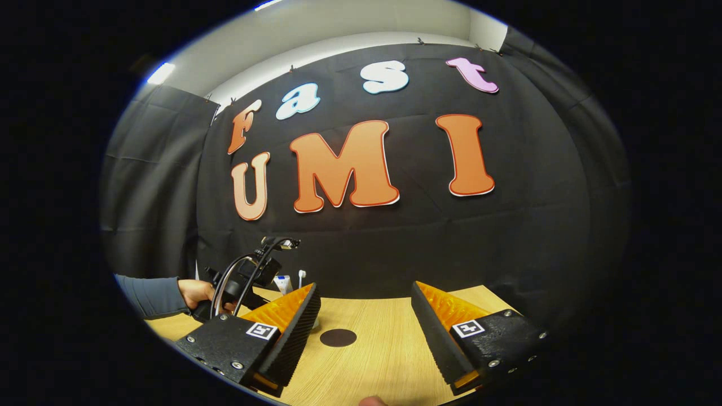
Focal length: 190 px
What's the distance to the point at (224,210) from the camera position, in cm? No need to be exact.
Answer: 74 cm.
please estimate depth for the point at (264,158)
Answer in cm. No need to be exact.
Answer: Depth: 64 cm.
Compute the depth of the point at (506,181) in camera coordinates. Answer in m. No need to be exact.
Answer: The depth is 0.42 m.
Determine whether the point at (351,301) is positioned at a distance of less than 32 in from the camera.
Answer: yes
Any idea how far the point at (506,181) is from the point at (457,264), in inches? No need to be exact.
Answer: Straight line: 13 in.
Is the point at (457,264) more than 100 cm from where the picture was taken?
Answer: no
